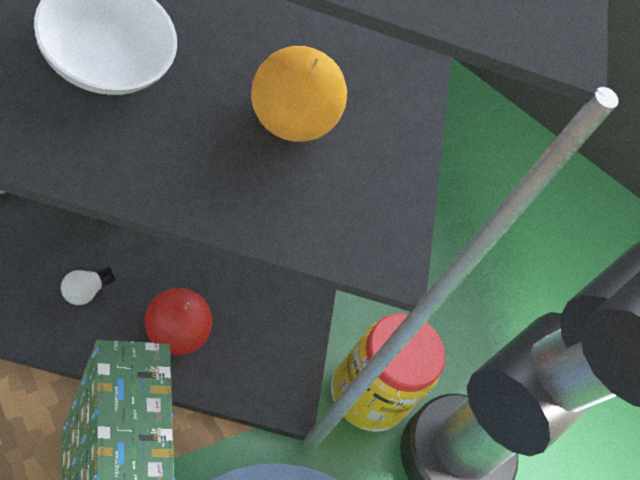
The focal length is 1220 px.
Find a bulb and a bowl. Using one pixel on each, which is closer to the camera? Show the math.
Bulb: at (85, 284), depth ≈ 119.4 cm
Bowl: at (106, 42), depth ≈ 101.8 cm
Comparison: 101.8 < 119.4
Closer: bowl
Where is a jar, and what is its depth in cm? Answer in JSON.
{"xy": [396, 380], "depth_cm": 117.0}
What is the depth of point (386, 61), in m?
1.11
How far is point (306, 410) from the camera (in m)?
1.24
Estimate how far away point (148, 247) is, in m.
1.28
